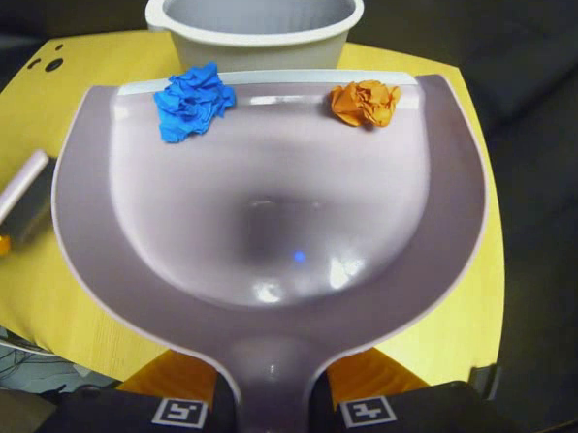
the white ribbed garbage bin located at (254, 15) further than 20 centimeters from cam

Yes

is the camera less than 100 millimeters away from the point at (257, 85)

No

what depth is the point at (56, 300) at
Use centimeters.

32.7 centimeters

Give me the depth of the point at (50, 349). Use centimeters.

29.7 centimeters

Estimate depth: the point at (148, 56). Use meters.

0.528 meters

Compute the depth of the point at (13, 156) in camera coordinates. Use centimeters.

41.1 centimeters

